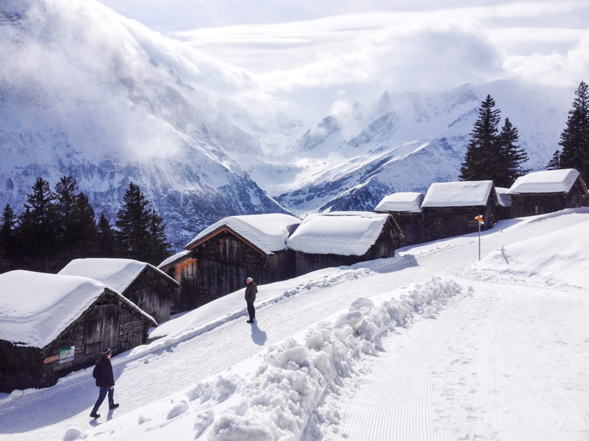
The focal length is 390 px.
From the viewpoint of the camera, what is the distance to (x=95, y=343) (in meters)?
16.0

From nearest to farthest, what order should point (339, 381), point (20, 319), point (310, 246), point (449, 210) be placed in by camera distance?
point (339, 381) → point (20, 319) → point (310, 246) → point (449, 210)

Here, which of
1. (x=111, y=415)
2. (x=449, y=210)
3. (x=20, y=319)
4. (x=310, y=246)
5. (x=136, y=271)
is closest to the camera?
(x=111, y=415)

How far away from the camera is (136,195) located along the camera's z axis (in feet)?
155

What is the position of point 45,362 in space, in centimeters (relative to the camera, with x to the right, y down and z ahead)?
(-905, 516, 1401)

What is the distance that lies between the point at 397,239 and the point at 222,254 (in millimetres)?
14363

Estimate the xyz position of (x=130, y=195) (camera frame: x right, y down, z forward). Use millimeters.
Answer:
(-20093, -3032, 47188)

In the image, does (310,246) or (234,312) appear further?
(310,246)

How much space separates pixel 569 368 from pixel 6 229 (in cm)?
4985

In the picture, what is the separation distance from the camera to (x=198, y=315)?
17812 millimetres

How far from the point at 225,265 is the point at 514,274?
59.1 feet

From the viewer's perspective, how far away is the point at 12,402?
13344 millimetres

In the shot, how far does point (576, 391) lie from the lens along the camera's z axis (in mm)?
6781

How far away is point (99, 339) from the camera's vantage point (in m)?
16.1

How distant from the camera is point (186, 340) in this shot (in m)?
15.4

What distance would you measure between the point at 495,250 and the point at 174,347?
59.1ft

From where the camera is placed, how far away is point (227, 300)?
1875 centimetres

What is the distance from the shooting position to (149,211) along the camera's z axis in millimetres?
47125

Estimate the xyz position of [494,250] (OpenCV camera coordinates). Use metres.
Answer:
(11.51, 1.74, 22.11)

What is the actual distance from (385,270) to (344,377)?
1639 cm

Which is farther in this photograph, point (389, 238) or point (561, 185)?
point (561, 185)

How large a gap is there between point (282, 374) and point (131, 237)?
43121 mm

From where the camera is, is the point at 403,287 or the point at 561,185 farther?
the point at 561,185
